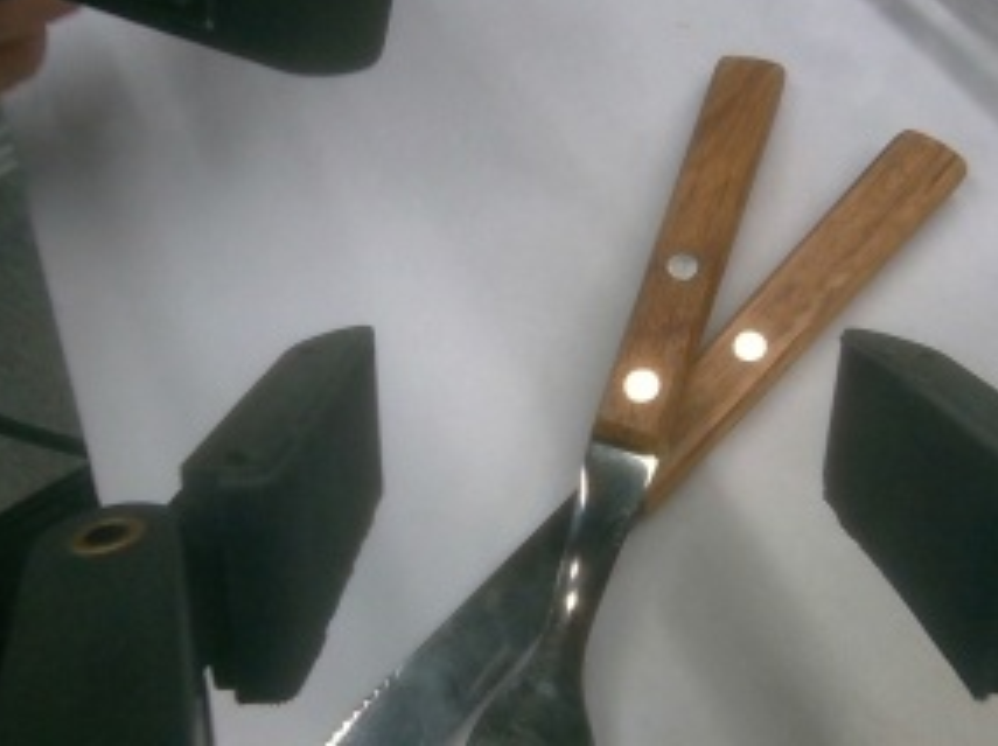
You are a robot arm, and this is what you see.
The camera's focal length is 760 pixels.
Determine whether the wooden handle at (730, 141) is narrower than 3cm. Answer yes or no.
yes

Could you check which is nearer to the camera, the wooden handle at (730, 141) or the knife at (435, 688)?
the knife

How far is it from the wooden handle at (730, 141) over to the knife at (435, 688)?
about 12.3cm

